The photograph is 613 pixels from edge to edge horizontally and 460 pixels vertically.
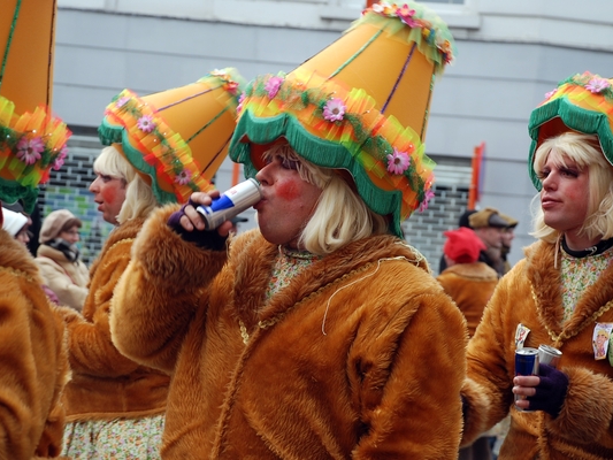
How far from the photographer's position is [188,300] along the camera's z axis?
303 cm

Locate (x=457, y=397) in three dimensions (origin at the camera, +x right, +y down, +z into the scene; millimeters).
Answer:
(447, 497, 2825)

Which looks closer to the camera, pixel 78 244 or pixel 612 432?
pixel 612 432

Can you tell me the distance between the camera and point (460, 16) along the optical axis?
11.2 m

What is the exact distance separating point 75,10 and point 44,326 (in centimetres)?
906

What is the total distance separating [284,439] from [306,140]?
91 cm

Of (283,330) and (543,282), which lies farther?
(543,282)

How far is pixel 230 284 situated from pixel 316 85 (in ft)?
2.30

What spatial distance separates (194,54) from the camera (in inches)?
441

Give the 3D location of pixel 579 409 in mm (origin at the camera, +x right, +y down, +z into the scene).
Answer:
(913, 603, 3188)

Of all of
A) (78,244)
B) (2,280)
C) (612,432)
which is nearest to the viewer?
(2,280)

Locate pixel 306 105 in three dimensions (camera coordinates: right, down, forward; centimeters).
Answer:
(0, -39, 299)

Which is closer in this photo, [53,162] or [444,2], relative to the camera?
[53,162]

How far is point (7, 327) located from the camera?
258 centimetres

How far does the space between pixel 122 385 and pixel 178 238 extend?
1.76m

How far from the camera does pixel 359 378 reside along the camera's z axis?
110 inches

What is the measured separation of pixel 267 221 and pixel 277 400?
1.85 feet

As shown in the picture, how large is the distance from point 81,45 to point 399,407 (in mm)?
9316

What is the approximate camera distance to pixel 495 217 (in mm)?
8583

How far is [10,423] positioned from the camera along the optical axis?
100 inches

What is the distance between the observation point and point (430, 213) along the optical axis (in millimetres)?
11536

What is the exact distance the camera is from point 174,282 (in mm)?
2928

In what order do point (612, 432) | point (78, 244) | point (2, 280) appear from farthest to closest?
point (78, 244) > point (612, 432) > point (2, 280)
